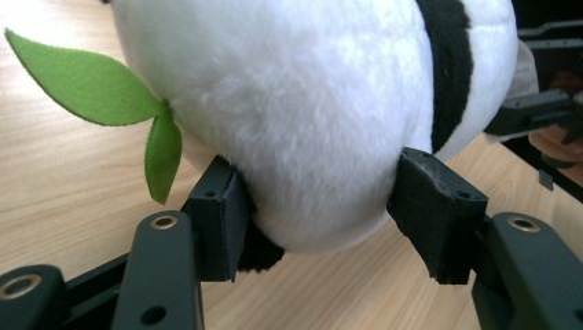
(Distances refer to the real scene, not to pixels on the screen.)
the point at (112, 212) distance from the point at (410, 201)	172 millimetres
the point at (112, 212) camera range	180 millimetres
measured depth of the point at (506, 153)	462 millimetres
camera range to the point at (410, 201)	87 millimetres
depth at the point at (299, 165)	85 millimetres
